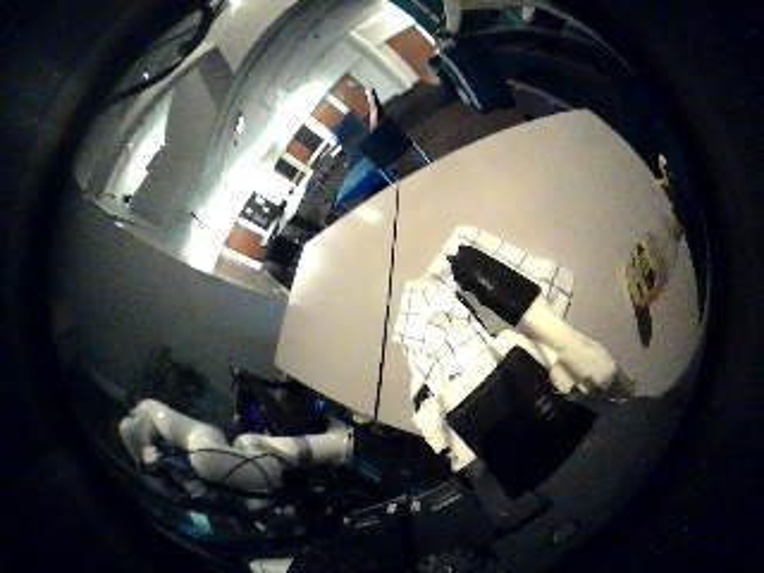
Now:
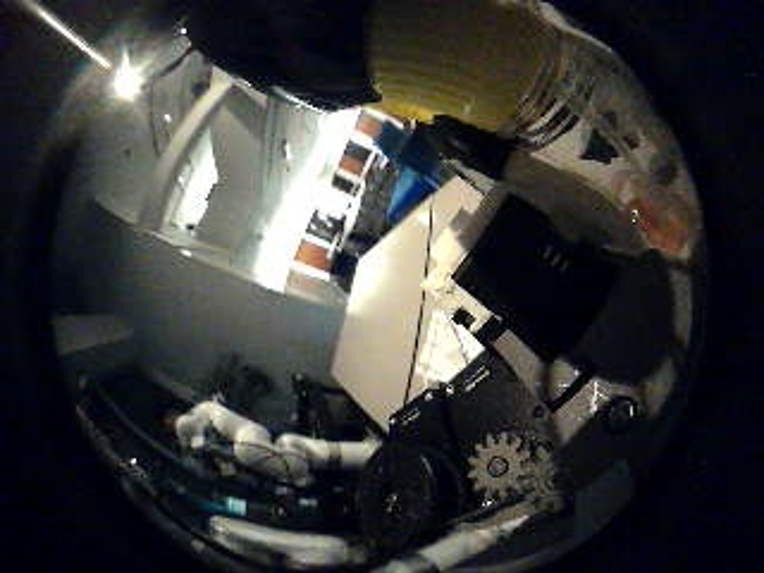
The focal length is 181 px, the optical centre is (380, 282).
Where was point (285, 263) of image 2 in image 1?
[215, 248]
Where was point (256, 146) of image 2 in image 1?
[211, 115]
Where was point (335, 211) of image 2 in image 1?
[274, 196]
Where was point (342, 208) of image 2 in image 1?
[283, 194]
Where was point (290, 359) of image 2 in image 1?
[222, 354]
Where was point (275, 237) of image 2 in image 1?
[208, 218]
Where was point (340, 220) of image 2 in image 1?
[279, 206]
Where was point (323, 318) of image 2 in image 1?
[258, 308]
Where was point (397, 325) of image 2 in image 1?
[360, 303]
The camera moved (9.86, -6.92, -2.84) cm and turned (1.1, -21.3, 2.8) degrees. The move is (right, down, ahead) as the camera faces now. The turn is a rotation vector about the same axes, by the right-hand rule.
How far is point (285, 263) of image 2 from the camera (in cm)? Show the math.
In image 1: (215, 248)
Lens distortion: too large to triangulate
Depth by eye ≈ 482.2 cm
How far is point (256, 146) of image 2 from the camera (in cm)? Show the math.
In image 1: (211, 115)
Lens distortion: too large to triangulate
Depth by eye ≈ 247.3 cm
